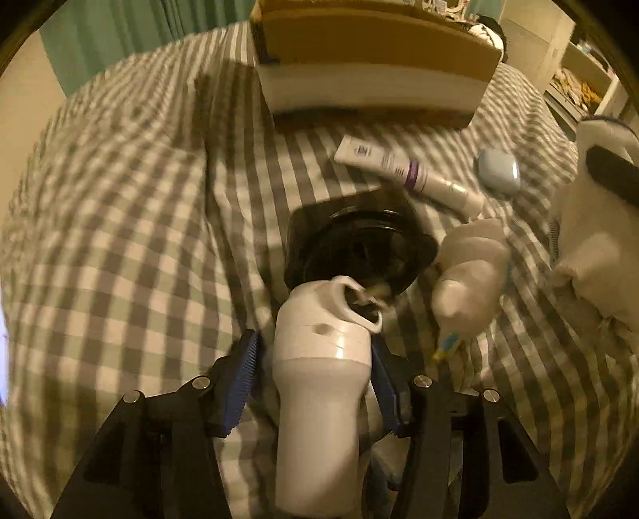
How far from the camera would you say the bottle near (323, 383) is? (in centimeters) Approximately 8.2 centimeters.
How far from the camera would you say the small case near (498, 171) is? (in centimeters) Approximately 17.1 centimeters.
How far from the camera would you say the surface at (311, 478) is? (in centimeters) Approximately 6.3 centimeters.
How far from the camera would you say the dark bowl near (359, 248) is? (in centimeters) Approximately 10.6 centimeters.
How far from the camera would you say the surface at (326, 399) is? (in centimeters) Approximately 8.1 centimeters.
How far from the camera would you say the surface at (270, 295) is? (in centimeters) Approximately 13.5 centimeters.
